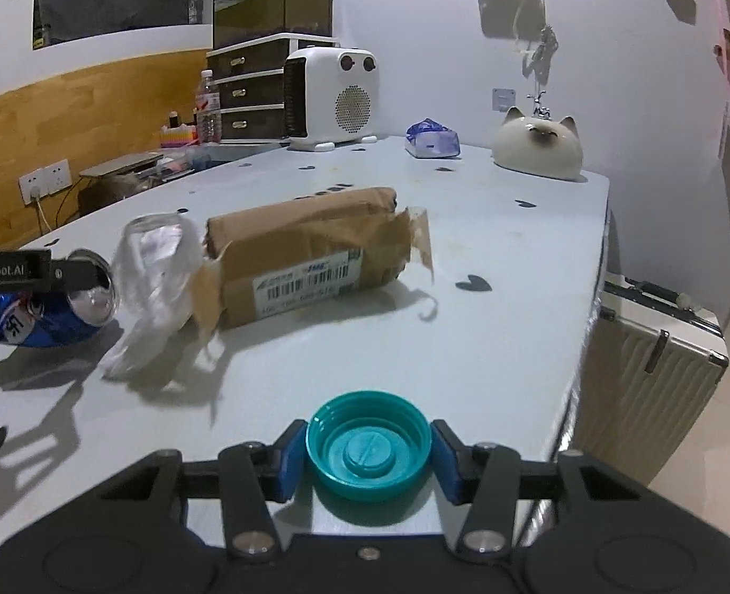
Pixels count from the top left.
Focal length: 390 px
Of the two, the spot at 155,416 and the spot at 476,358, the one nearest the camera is the spot at 155,416.
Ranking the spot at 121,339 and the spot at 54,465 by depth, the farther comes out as the spot at 121,339.
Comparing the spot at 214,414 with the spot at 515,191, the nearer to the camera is the spot at 214,414.
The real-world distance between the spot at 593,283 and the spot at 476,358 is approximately 15.9 cm.
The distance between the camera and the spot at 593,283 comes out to 29.5 cm.
